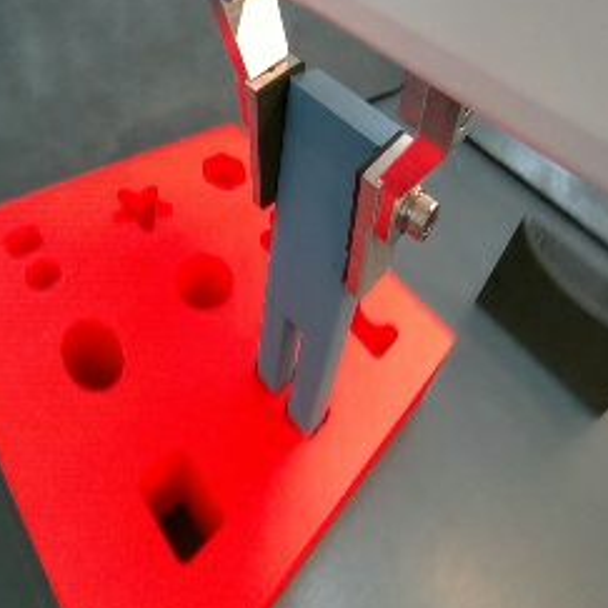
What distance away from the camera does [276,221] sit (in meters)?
0.155

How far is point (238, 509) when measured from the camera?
6.56 inches

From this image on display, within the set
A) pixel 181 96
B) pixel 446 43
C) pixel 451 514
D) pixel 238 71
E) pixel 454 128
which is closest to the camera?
pixel 446 43

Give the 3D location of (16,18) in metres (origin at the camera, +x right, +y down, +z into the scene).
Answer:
(-0.214, -0.159, 0.283)

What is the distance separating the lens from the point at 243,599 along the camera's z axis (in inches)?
5.85

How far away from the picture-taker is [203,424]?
0.605 feet

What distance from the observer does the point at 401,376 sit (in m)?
0.228

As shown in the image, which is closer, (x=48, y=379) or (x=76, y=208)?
(x=48, y=379)

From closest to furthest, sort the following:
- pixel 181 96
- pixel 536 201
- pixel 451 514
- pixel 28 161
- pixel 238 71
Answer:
1. pixel 238 71
2. pixel 451 514
3. pixel 28 161
4. pixel 181 96
5. pixel 536 201

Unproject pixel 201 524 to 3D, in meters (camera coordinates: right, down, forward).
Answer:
(-0.050, 0.081, 0.190)

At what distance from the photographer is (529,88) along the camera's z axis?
0.210ft

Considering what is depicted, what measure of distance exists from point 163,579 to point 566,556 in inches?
9.42

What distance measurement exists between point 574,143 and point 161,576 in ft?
0.526

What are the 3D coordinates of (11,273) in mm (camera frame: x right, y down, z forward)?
(-158, -12, 205)

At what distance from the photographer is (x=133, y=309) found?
211 mm

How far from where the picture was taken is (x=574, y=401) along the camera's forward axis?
32.1 centimetres

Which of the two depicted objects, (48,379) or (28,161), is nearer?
(48,379)

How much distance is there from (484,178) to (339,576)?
436 mm

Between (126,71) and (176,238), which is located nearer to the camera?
(176,238)

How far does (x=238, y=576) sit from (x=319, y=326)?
8.1 centimetres

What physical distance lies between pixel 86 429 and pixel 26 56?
0.804 feet

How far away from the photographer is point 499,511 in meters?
0.250

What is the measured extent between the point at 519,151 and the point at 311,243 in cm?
49.6
